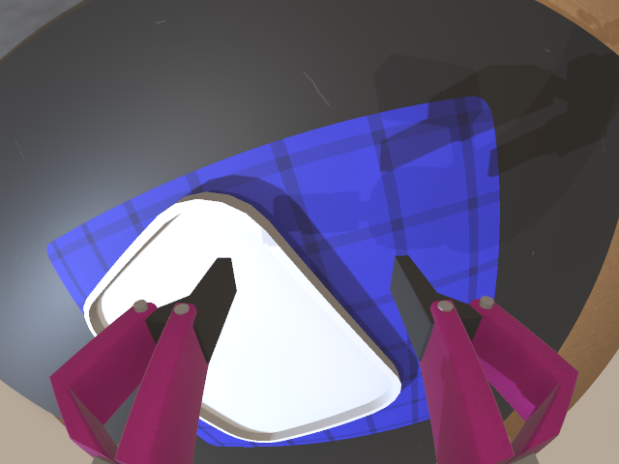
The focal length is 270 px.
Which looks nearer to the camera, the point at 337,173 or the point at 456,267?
the point at 337,173

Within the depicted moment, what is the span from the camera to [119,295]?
18.2 cm

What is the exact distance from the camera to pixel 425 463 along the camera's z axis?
1.191 feet

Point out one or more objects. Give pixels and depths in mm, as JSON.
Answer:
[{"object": "tray", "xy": [267, 326], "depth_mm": 190}]

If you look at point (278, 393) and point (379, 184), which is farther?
point (278, 393)

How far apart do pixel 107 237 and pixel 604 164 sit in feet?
1.385

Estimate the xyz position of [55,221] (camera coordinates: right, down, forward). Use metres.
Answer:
(-0.212, -0.008, 0.159)

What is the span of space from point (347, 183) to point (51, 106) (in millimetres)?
223

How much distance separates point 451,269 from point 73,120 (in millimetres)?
287

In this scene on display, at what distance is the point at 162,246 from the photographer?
16.4 cm

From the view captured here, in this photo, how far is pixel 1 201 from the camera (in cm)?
14.9

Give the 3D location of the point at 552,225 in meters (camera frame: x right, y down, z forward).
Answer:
(0.199, -0.005, 0.162)

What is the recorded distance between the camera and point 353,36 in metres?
0.118

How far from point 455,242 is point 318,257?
0.304 feet

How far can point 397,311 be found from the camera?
189 millimetres

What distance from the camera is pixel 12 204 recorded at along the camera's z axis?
0.151m

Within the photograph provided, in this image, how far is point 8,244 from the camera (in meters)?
0.168

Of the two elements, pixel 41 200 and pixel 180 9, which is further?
pixel 41 200
